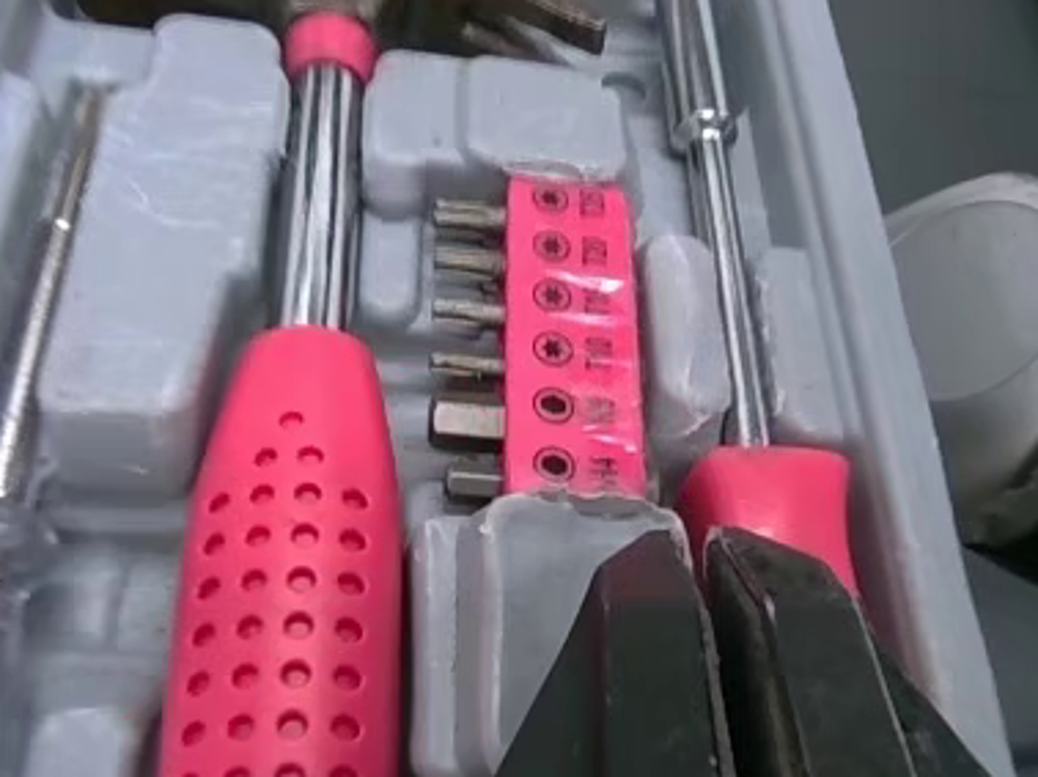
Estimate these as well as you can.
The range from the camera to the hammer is 4 inches.
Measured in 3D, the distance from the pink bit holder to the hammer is 2 inches.
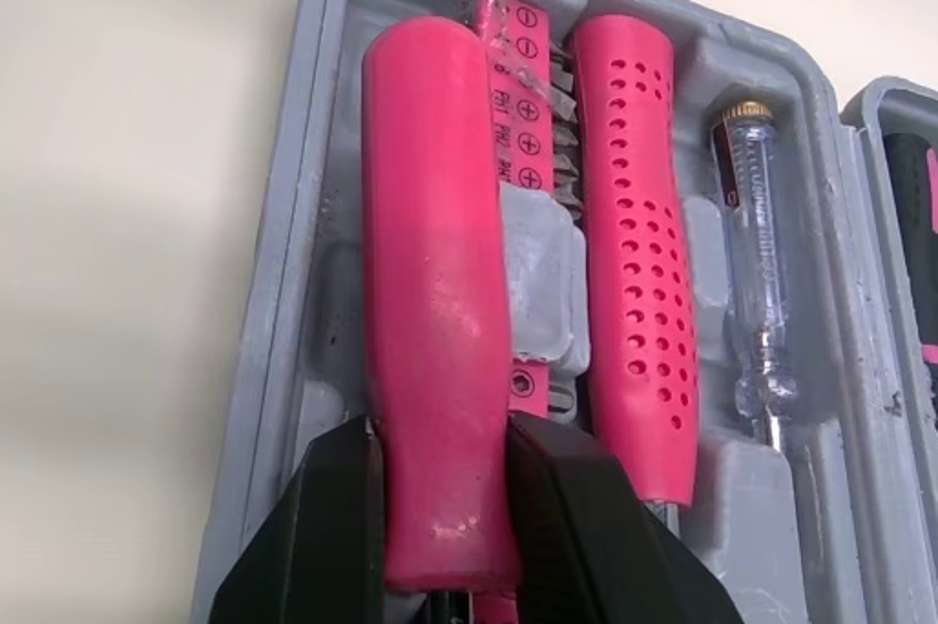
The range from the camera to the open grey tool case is 4 inches.
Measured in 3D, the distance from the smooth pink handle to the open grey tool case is 1 inch.
